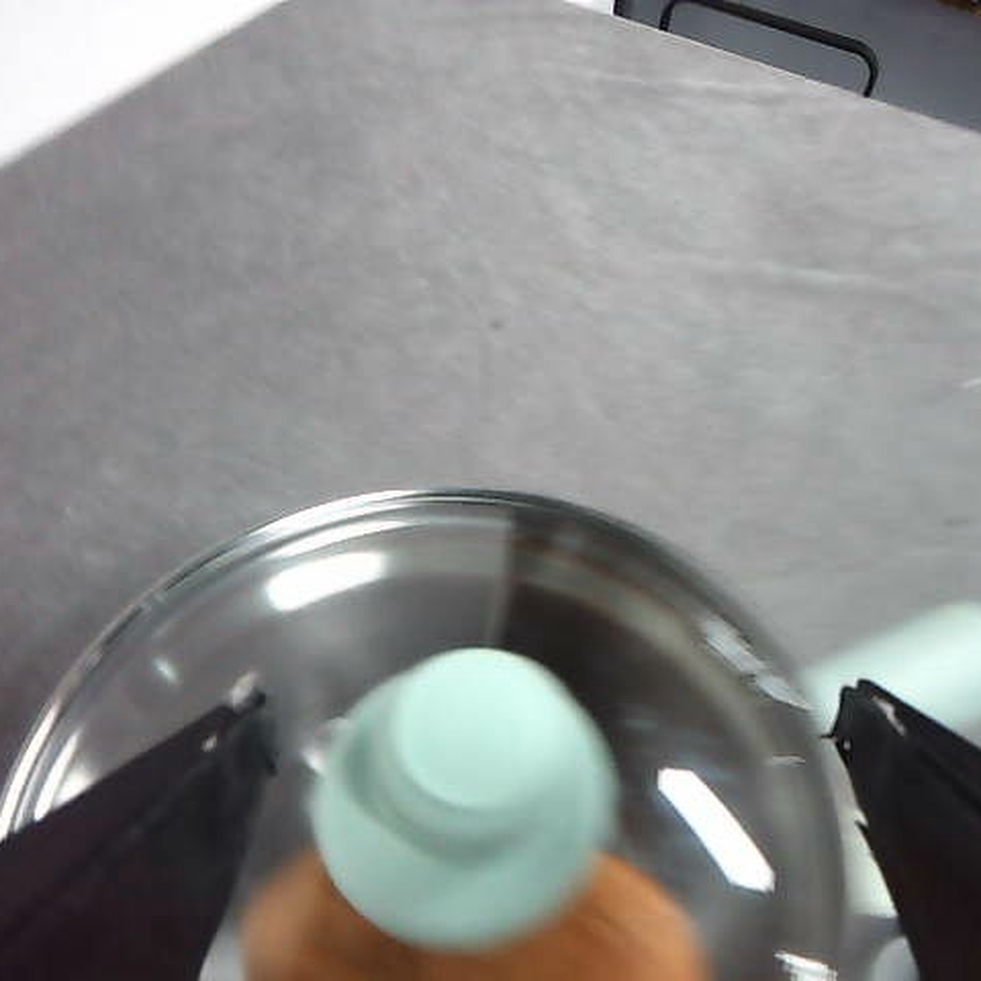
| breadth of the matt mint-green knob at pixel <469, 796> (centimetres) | 5 |
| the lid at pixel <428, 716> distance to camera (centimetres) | 14 |
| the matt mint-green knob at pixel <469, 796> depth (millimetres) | 136 |
